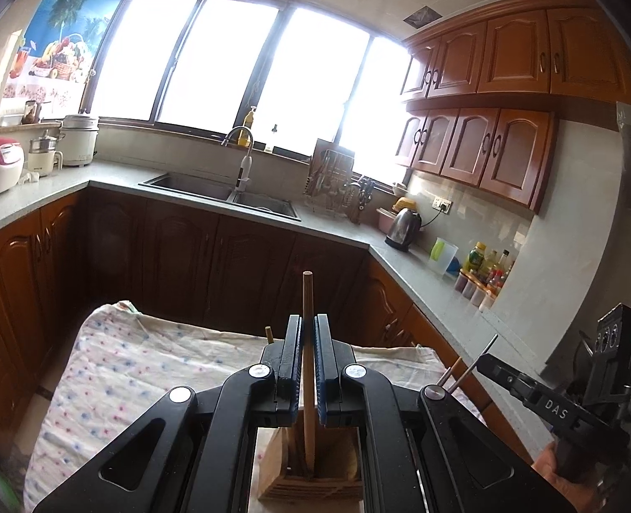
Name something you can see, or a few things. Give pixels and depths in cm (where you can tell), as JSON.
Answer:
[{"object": "sink", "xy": [218, 191]}, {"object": "counter", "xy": [339, 233], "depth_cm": 125.4}, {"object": "window", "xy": [234, 58]}, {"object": "wooden chopstick", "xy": [307, 300]}, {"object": "kettle", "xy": [403, 229], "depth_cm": 133.0}, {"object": "rice cooker", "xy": [1, 166]}]

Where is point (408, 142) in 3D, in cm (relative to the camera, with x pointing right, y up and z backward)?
(62.9, 76.1, -152.5)

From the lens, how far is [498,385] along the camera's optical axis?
462 mm

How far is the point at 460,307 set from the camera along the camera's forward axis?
0.871 m

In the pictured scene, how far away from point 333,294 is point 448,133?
1.090 meters

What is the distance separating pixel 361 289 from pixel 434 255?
0.399 meters

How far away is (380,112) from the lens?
5.586ft

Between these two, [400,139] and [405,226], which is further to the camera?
[400,139]

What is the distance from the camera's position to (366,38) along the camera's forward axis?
142.4 cm

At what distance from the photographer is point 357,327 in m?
1.189

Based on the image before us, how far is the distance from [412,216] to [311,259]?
586mm

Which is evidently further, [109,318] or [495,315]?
[495,315]

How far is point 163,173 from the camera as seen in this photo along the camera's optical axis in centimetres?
128.0

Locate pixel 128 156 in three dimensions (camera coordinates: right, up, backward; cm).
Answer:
(-123.9, 67.1, -129.3)

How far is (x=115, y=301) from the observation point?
109.2cm

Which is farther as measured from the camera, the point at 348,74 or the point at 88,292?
the point at 348,74

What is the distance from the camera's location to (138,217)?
0.962 m

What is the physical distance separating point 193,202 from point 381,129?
1.472 metres
